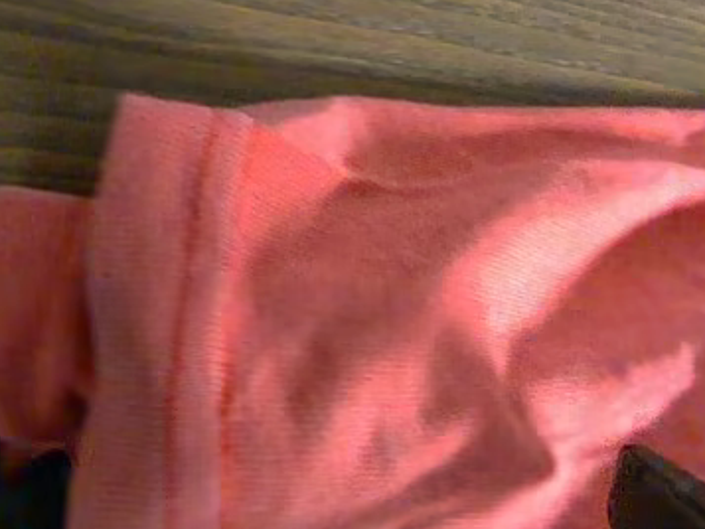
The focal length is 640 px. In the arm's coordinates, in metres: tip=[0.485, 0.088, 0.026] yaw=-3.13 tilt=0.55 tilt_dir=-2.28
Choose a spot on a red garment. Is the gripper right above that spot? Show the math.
Red garment: at (372, 302)
Spot straight below the gripper: (324, 463)
Error right in the image ≈ 0.010 m
Error up in the image ≈ 0.025 m
Image right, in the arm's axes = (cos(yaw), sin(yaw)) = (cos(-3.13), sin(-3.13)) = (-1.000, -0.012)
Image up, in the arm's axes = (-sin(yaw), cos(yaw)) = (0.012, -1.000)
Move = error right × image right + error up × image up = 0.010 × (-1.000, -0.012) + 0.025 × (0.012, -1.000) = (-0.010, -0.025) m
New position = tip + move = (0.485, 0.088) + (-0.010, -0.025) = (0.475, 0.063) m
Length of the move = √((-0.010)² + (-0.025)²) = 0.027 m
Lined up (within 0.02 m)? 0.027 ≥ 0.02, so no
